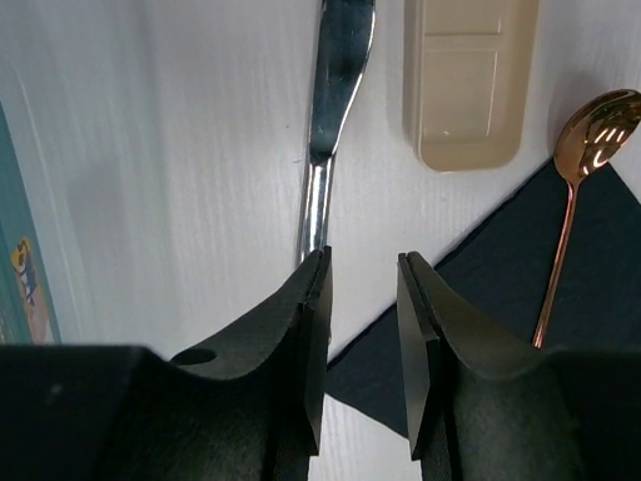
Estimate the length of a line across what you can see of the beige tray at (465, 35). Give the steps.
True size: about 5.8 cm
Edge pixels: (405, 34), (533, 37)
Apparent size = sqrt((533 - 405)^2 + (37 - 34)^2) = 128 px
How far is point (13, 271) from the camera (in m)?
0.174
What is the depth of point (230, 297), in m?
0.246
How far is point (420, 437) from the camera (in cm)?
10.3
